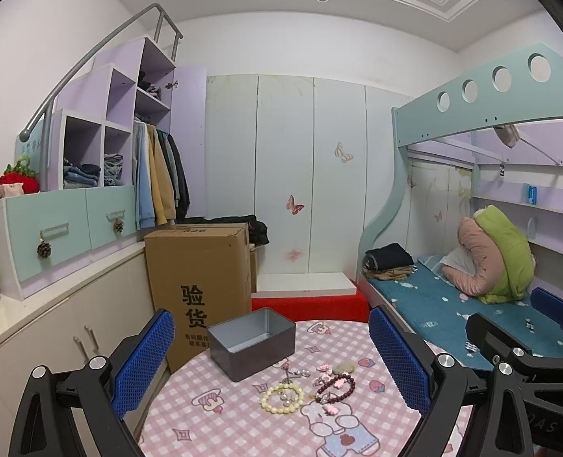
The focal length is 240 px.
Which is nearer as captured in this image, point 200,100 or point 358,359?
point 358,359

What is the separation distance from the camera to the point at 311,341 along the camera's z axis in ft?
1.559

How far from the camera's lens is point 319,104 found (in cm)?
158.7

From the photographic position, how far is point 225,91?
5.014 feet

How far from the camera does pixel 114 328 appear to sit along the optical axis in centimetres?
69.0

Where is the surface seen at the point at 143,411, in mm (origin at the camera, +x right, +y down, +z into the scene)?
(-649, 859, 768)

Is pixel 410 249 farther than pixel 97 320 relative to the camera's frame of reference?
Yes

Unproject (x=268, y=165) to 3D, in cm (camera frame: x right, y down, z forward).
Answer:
(-8.9, -43.7, 164.0)

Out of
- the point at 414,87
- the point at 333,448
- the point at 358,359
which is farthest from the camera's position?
the point at 414,87

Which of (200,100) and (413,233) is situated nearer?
(200,100)

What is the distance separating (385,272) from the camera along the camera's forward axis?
149.7 cm

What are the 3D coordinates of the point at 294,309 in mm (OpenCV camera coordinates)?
(82, 492, 1425)

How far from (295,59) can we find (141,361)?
1977 millimetres

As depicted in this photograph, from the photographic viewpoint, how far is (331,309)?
1441 millimetres

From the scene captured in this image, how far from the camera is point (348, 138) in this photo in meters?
1.637

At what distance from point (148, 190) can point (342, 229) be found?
4.266 feet

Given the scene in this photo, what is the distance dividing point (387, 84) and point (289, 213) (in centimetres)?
133.3

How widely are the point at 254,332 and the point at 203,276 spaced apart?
1.894ft

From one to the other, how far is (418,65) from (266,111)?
58.21 inches

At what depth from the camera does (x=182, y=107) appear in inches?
57.08

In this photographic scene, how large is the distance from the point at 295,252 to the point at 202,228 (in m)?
0.794

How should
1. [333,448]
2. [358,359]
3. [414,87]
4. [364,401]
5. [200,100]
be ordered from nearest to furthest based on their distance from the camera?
[333,448] < [364,401] < [358,359] < [200,100] < [414,87]

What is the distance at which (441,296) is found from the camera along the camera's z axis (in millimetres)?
1209
